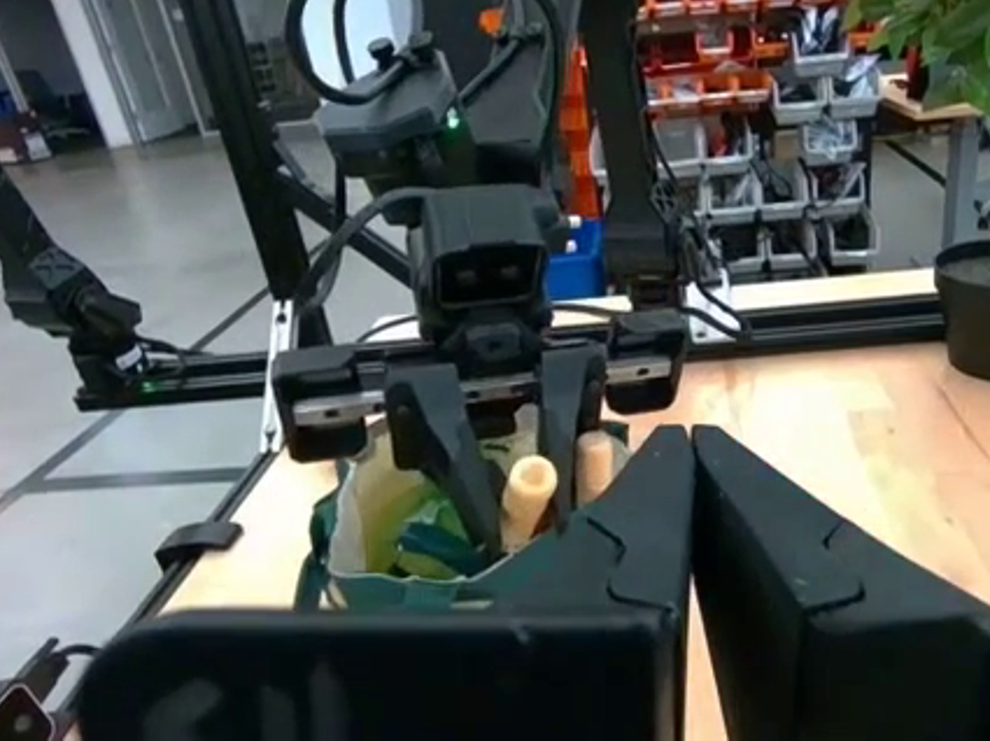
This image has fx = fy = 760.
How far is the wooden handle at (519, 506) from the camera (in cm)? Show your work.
Physical span ≈ 3.5 cm
Edge pixels: (502, 541), (544, 457)
Apparent span = sqrt((544 - 502)^2 + (541 - 457)^2) = 94 px
Depth = focal length * physical span / apparent span = 760 * 3.5 / 94 = 28.3 cm
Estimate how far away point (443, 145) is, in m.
0.35
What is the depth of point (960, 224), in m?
2.66
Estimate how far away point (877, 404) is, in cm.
65.9
